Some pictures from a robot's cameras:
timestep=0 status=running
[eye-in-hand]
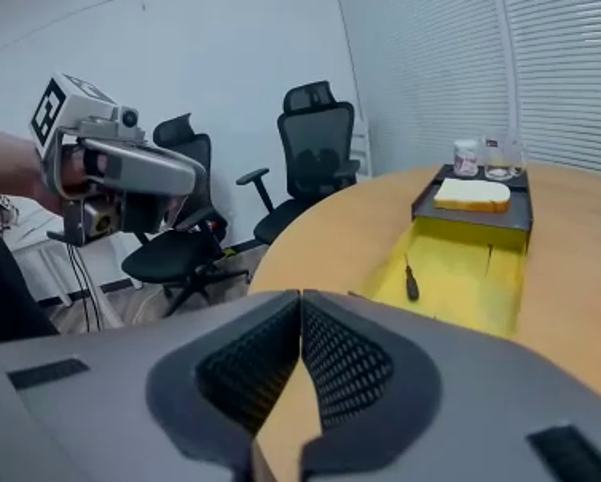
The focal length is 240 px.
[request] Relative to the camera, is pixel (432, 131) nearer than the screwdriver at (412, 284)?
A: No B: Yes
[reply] A: No
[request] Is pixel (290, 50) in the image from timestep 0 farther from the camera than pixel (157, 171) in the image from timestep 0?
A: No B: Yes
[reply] B: Yes
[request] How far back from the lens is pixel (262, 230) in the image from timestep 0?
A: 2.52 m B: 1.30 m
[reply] B: 1.30 m
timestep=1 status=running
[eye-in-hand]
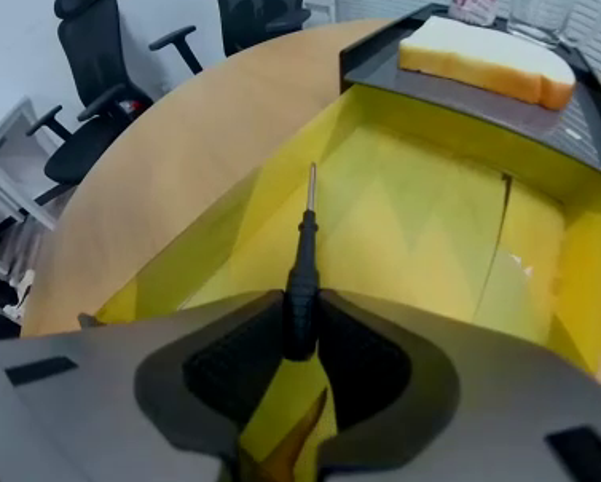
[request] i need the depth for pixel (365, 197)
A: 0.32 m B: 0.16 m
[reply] B: 0.16 m
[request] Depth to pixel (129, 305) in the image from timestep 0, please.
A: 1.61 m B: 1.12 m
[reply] A: 1.61 m
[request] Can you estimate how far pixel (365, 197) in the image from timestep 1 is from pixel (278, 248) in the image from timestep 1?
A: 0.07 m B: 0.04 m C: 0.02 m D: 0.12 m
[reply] A: 0.07 m
